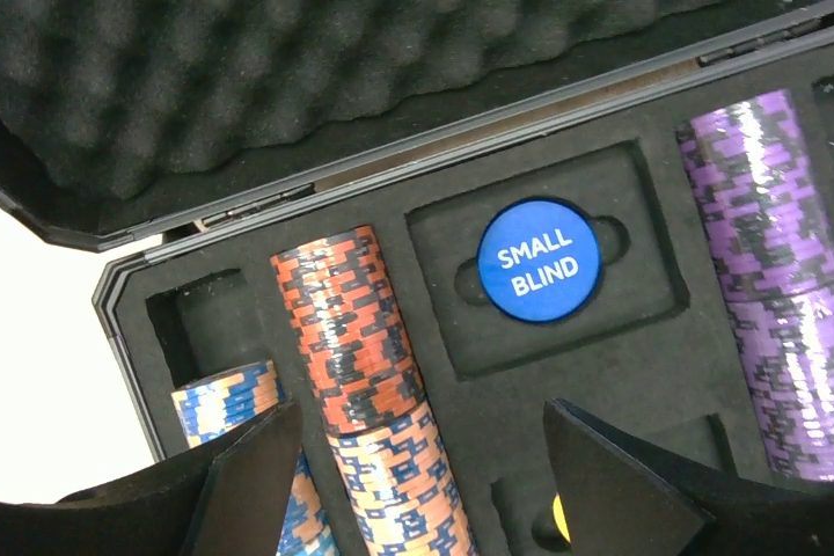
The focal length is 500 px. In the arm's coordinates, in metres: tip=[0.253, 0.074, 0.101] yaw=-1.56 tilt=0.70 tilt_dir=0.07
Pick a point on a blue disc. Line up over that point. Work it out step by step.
Blue disc: at (539, 260)
Where the gripper would land: (428, 377)
Gap right in the image ≈ 0.043 m
Gap up in the image ≈ 0.045 m
Image right, in the arm's axes = (cos(yaw), sin(yaw)) = (cos(-1.56), sin(-1.56)) = (0.011, -1.000)
Image up, in the arm's axes = (-sin(yaw), cos(yaw)) = (1.000, 0.011)
Move = gap right * image right + gap up * image up = 0.043 * (0.011, -1.000) + 0.045 * (1.000, 0.011) = (0.045, -0.043) m
Goal = tip + move = (0.253, 0.074) + (0.045, -0.043) = (0.298, 0.031) m
Length of the move = sqrt(0.045^2 + (-0.043)^2) = 0.062 m
Already lined up (within 0.02 m)? 0.062 >= 0.02, so no
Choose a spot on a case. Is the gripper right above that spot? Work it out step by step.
Case: at (549, 101)
Where the gripper would land: (428, 377)
Gap right in the image ≈ 0.043 m
Gap up in the image ≈ 0.101 m
Image right, in the arm's axes = (cos(yaw), sin(yaw)) = (cos(-1.56), sin(-1.56)) = (0.011, -1.000)
Image up, in the arm's axes = (-sin(yaw), cos(yaw)) = (1.000, 0.011)
Move = gap right * image right + gap up * image up = 0.043 * (0.011, -1.000) + 0.101 * (1.000, 0.011) = (0.101, -0.042) m
Goal = tip + move = (0.253, 0.074) + (0.101, -0.042) = (0.354, 0.032) m
Length of the move = sqrt(0.101^2 + (-0.042)^2) = 0.109 m
Lined up (within 0.02 m)? 0.109 >= 0.02, so no
